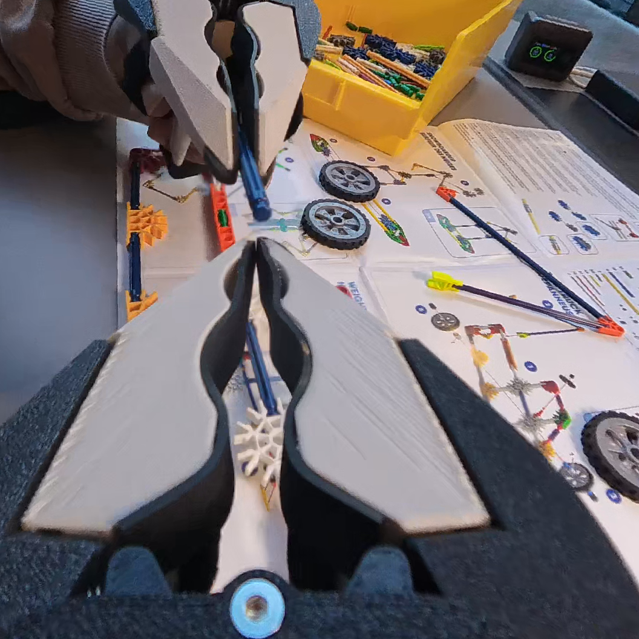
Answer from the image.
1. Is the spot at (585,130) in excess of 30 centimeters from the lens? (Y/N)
Y
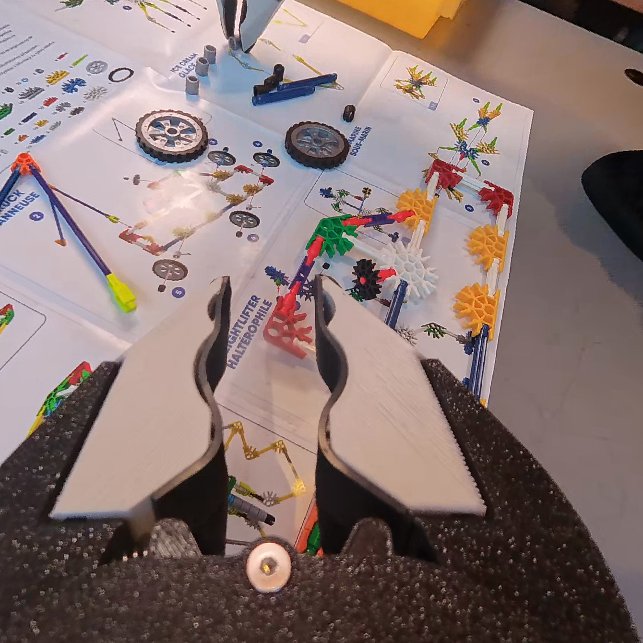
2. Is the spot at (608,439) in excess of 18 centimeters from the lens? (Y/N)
Y
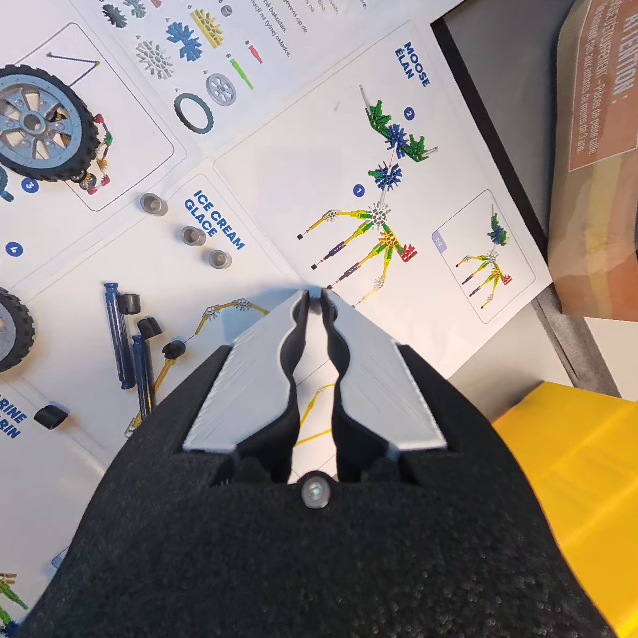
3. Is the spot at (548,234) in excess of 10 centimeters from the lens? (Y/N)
Y
